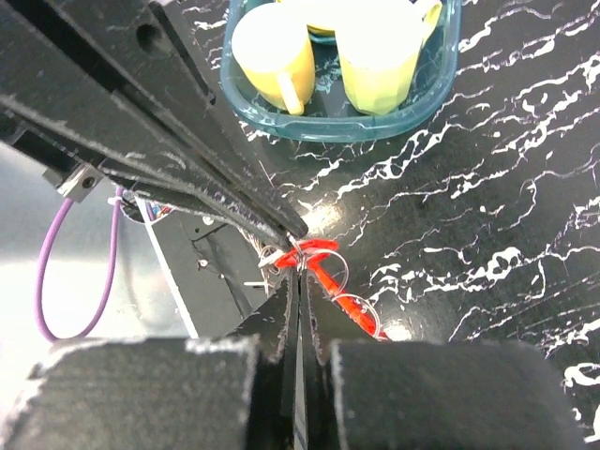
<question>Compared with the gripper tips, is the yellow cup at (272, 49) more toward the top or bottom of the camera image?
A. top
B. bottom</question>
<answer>A.</answer>
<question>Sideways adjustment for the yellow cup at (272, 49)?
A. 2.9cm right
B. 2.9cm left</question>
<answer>B.</answer>
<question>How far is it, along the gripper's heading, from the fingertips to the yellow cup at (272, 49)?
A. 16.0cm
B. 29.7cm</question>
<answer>B.</answer>
